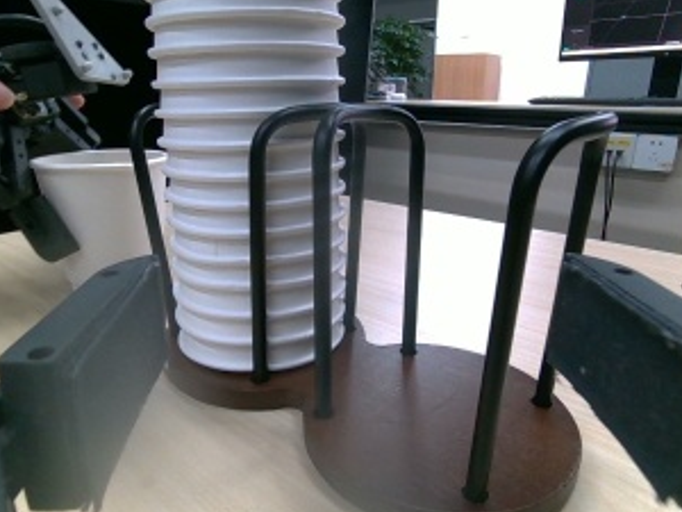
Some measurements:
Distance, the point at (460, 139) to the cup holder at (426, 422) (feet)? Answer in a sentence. The distance of the point at (460, 139) from the cup holder at (426, 422) is about 4.9 feet.
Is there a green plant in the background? Yes, there is a green plant in the background.
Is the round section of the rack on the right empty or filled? Empty
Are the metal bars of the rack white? No, the metal bars are black.
